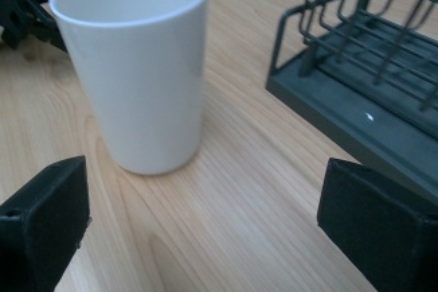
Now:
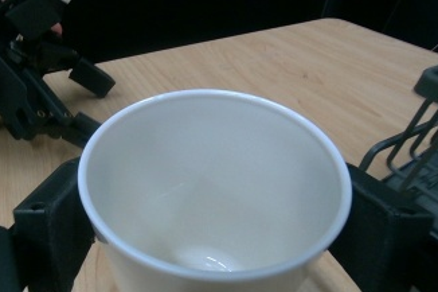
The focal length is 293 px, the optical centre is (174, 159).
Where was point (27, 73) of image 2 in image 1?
out of view
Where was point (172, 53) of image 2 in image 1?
out of view
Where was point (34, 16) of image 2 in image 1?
out of view
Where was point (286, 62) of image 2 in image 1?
out of view
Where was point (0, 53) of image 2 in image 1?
out of view
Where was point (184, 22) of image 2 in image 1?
out of view
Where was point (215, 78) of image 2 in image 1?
out of view
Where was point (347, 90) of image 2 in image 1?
out of view
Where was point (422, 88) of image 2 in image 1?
out of view
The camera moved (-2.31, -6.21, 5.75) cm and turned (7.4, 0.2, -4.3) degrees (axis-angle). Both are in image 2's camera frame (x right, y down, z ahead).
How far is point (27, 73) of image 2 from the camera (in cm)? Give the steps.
Match in image 1: out of view, so can't triangulate
Depth by eye ≈ 19.4 cm
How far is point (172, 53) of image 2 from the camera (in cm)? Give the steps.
Match in image 1: out of view, so can't triangulate
Depth by eye ≈ 39.1 cm
